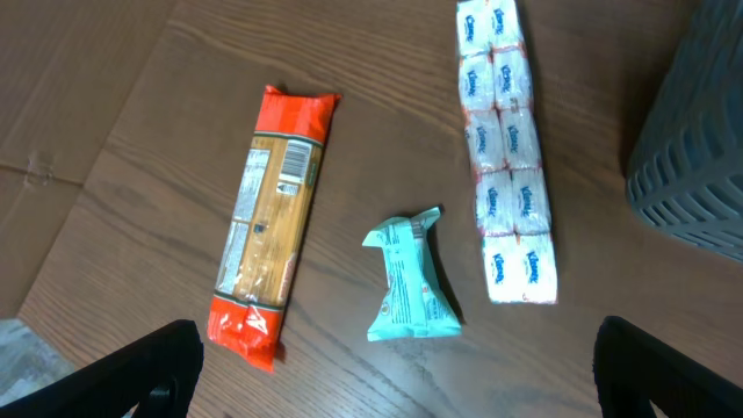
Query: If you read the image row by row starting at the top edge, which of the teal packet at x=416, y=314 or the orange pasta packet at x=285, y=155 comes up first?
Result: the orange pasta packet
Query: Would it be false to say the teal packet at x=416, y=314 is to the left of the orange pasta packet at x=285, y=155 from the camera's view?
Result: yes
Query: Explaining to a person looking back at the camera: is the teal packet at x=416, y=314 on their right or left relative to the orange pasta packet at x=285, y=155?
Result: left
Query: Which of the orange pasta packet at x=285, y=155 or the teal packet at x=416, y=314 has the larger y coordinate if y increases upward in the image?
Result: the orange pasta packet
